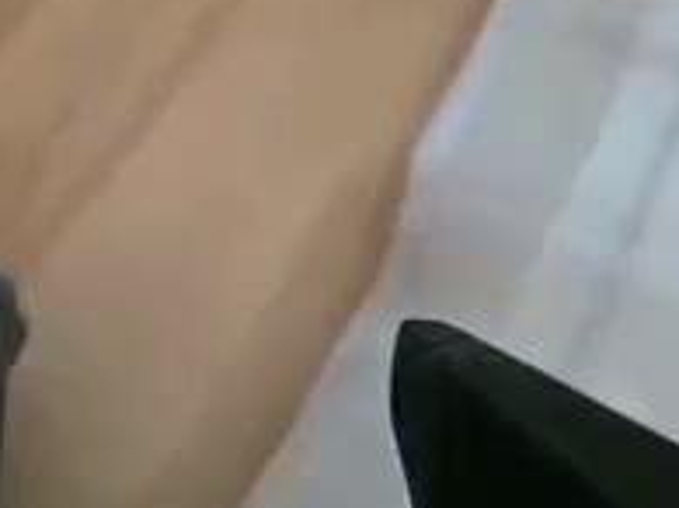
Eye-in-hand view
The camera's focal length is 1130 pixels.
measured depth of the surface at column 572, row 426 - 8.7 cm
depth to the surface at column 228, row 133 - 19.9 cm
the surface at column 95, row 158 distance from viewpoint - 19.3 cm
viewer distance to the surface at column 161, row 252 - 19.0 cm
